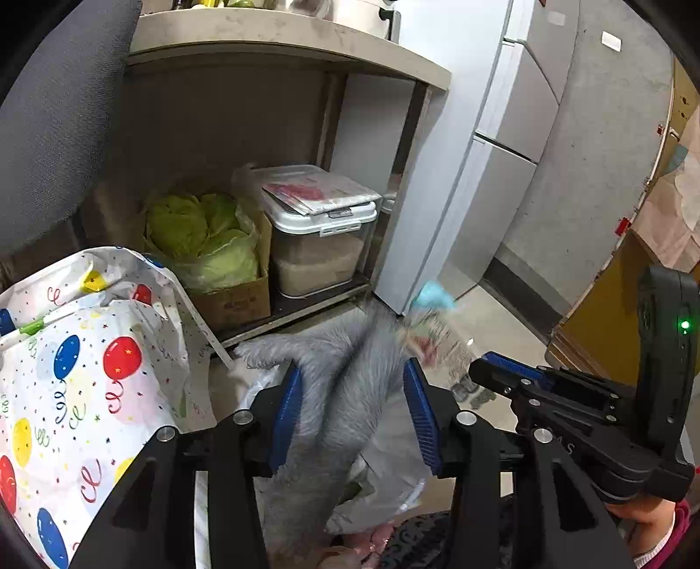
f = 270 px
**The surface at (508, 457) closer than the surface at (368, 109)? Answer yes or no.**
Yes.

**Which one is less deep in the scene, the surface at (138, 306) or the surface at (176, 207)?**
The surface at (138, 306).

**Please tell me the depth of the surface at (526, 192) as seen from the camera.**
0.853 m.

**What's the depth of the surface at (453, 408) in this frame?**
0.087 m.

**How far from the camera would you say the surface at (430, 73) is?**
0.393 m.

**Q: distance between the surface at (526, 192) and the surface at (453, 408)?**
1.113 m.

